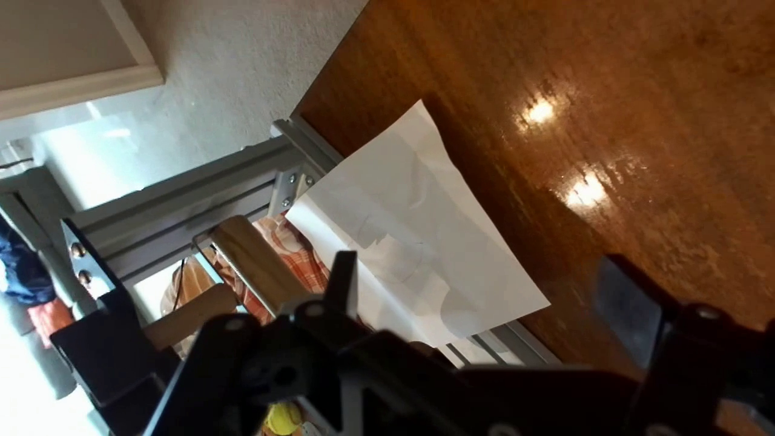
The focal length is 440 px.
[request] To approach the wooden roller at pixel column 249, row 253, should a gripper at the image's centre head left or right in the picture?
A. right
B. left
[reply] B. left
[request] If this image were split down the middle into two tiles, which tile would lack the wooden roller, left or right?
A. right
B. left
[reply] A. right
